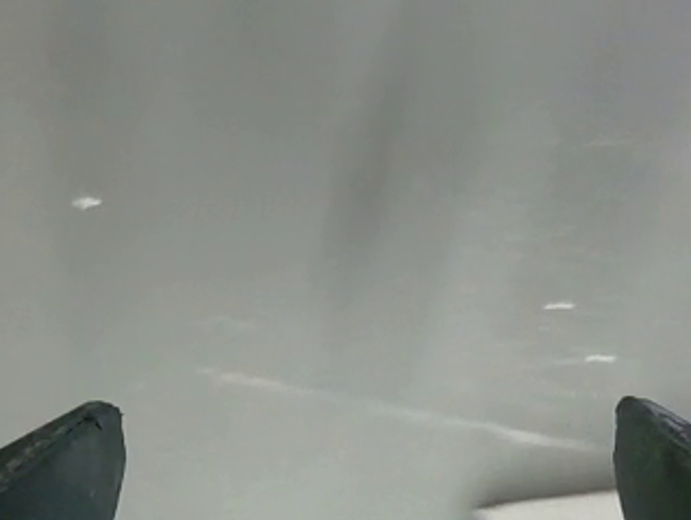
Estimate the camera's range to point (411,425). Round it. Don't use digits.

Twenty-five centimetres

Please report the distance between the lens and point (248,218). Round it. Don't use digits.

Twenty-three centimetres

I need the actual distance from point (346,414) to point (248,218), not the on-screen one. Round it. Don't use digits.

Six centimetres

Estimate how far from the lens point (437,107) is. Round it. Don't use digits.

Twenty-two centimetres

Find the distance between point (346,414) and the camera. Round it. Don't use digits.

Twenty-four centimetres

Say the depth of point (463,77). Round it. Don't use digits.

Twenty-two centimetres

